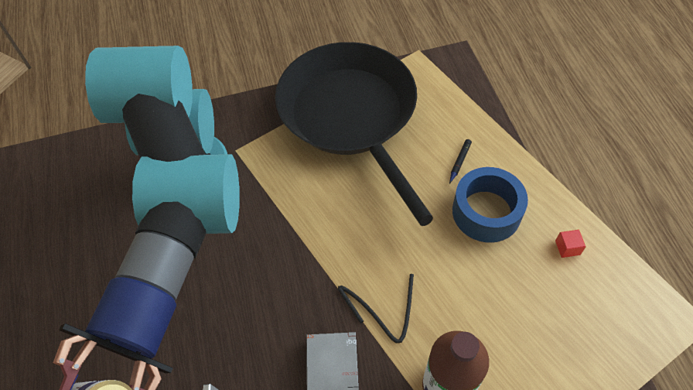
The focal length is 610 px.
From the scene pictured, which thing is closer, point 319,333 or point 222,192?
point 222,192

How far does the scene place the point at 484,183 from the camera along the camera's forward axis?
95.5 cm

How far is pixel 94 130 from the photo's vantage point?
1.07 m

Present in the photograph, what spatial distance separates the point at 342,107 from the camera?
107.1 cm

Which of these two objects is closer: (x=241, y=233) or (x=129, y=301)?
(x=129, y=301)

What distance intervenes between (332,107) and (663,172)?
4.595 feet

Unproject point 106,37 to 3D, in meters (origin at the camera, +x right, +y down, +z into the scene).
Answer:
(-0.938, -0.614, 2.392)

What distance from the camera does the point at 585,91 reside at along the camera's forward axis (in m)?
2.18

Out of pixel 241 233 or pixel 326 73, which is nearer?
pixel 241 233

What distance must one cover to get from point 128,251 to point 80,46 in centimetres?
198.0

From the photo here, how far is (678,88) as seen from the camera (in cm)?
217.3

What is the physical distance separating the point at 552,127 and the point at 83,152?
61.95 inches

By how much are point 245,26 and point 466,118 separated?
156.5 centimetres

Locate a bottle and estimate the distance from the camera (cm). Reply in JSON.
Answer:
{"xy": [456, 363], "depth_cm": 68.5}

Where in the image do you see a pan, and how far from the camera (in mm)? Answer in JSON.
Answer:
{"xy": [351, 106], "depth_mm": 1072}

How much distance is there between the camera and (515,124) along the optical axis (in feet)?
6.92

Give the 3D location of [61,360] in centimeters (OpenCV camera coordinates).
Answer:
(-27.9, 16.2, 60.0)

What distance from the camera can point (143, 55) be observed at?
740 mm

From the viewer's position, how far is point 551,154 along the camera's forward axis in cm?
204.0
